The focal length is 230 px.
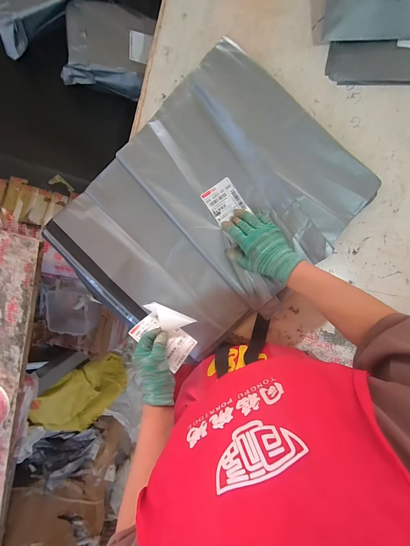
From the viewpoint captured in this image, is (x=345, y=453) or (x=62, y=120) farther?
(x=62, y=120)

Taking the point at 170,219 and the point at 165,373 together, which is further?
the point at 170,219

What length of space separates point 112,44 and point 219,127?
1.769ft

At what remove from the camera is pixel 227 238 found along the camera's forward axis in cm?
51.2

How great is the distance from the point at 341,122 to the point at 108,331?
975 mm

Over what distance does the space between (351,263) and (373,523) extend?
1.600 ft

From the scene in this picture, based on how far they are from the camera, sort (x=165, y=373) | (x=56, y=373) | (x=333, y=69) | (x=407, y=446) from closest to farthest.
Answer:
(x=407, y=446)
(x=165, y=373)
(x=333, y=69)
(x=56, y=373)

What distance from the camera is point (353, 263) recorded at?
53.5 centimetres

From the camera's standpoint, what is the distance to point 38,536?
1.161 meters

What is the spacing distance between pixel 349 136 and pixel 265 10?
0.328m

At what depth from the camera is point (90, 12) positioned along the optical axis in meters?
0.634

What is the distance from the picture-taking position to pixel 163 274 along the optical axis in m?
0.538

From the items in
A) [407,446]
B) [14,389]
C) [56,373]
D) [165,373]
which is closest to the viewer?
[407,446]

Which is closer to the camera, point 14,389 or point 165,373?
point 165,373

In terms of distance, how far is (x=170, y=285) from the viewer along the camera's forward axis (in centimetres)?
53.8

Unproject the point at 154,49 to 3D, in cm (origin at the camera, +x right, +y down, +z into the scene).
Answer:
(-11.3, -50.5, 51.4)

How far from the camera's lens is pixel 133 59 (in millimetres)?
685

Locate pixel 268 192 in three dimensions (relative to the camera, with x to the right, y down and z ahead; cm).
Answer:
(13.8, -17.7, 49.8)

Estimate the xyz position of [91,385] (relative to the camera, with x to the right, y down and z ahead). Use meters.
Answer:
(-0.519, 0.516, 1.044)

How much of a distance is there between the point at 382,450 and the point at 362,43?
73.0 centimetres

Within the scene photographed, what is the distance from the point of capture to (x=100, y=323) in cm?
87.0

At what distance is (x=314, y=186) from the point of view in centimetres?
49.6

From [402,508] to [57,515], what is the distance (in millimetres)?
1783
